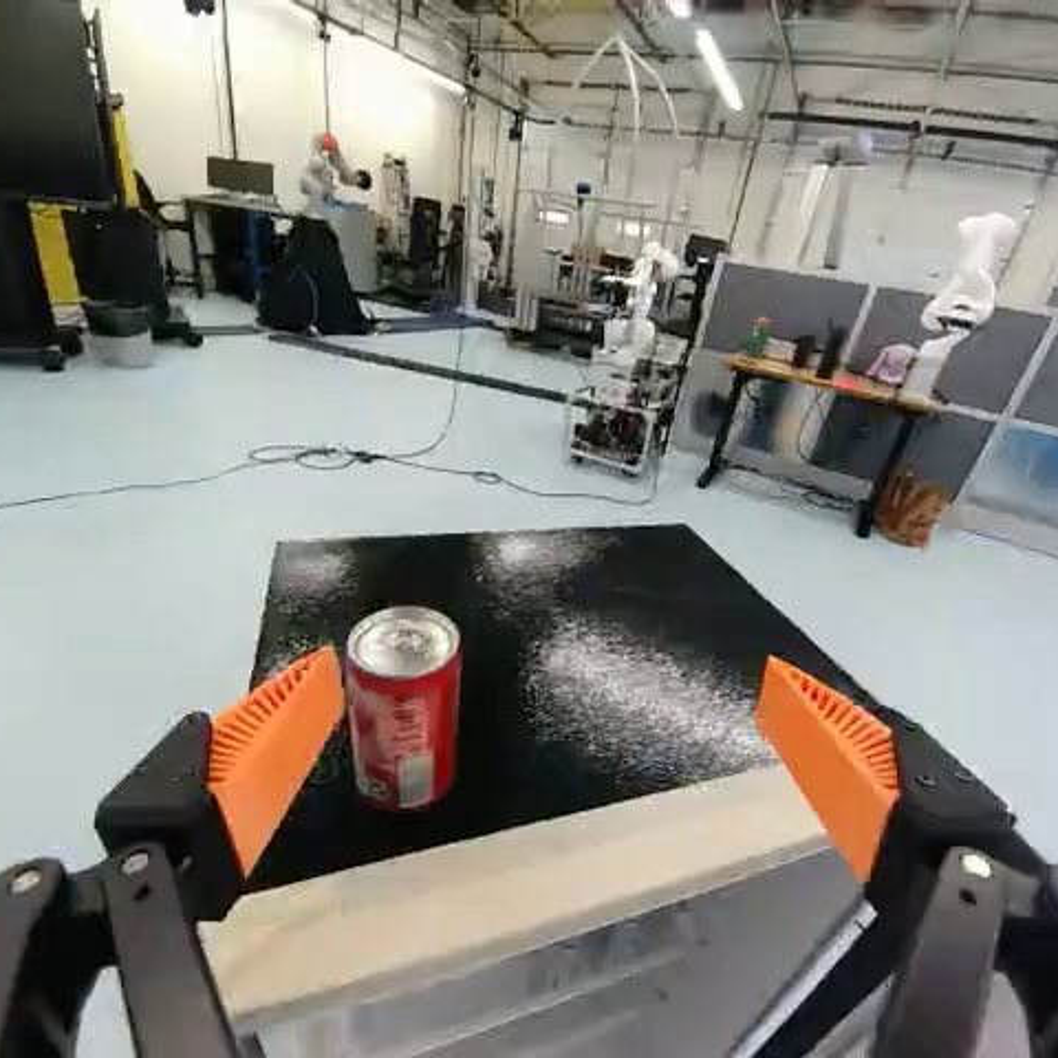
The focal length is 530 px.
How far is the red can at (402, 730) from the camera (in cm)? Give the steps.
True size ≈ 12.0 cm
Opposite edges: (402, 607), (402, 810)
Apparent size = 810 − 607 = 203 px
Distance from the camera = focal length × true size / apparent size = 530 × 12.0 / 203 = 31.3 cm
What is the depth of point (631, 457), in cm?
302.7
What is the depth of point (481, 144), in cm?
755.5
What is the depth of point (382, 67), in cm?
652.2
